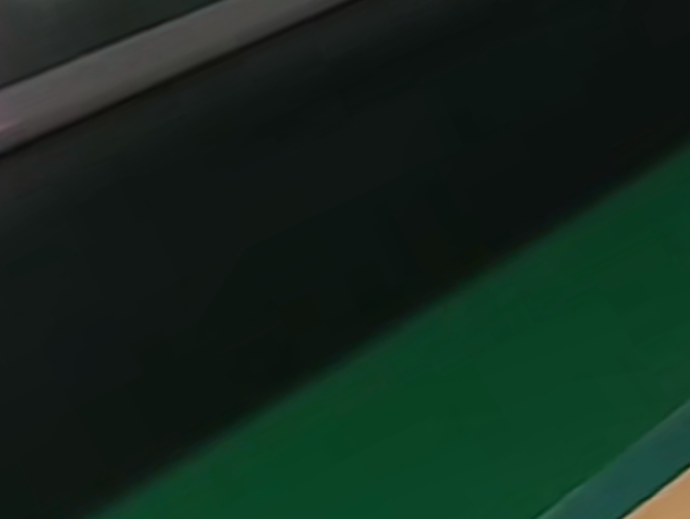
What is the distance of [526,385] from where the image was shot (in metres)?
1.239

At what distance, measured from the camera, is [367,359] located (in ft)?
4.537

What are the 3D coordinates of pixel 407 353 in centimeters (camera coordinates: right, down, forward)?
(6.2, 9.3, 134.1)

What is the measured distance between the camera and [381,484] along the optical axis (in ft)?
4.515

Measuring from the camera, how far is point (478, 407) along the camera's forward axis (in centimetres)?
128.3

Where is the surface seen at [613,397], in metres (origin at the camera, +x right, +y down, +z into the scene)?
(0.235, 0.121, 1.181)

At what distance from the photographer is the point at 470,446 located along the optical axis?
1302 millimetres

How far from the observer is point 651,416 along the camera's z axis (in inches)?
45.76

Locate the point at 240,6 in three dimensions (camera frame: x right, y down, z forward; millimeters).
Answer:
(-153, -376, 2071)

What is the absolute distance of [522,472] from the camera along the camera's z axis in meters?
1.287

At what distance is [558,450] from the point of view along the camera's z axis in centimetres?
125.1

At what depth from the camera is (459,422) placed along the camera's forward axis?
130.3 cm
